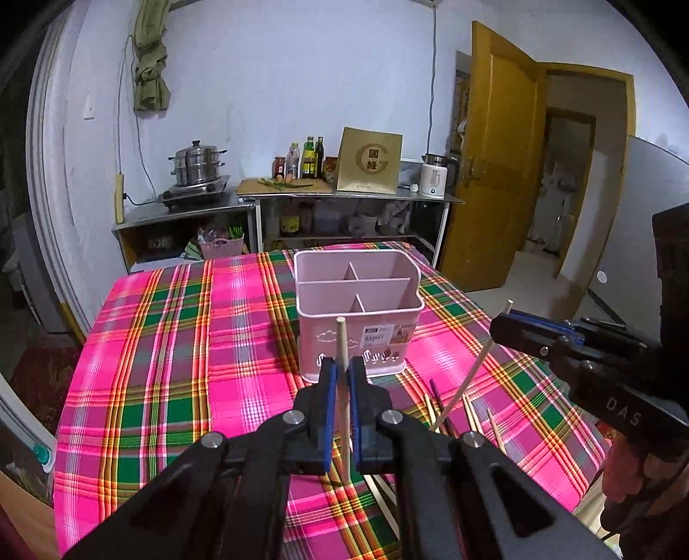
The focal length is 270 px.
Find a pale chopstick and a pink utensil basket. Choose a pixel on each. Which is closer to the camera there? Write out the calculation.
Pale chopstick: pixel (496, 432), depth ≈ 26.1 cm
Pink utensil basket: pixel (367, 286), depth ≈ 31.7 cm
Compare the depths: 26.1 < 31.7
Closer: pale chopstick
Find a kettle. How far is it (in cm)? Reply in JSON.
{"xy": [434, 183], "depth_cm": 122.9}
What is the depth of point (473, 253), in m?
1.66
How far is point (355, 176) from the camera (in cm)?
114.8
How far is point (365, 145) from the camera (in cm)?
105.1
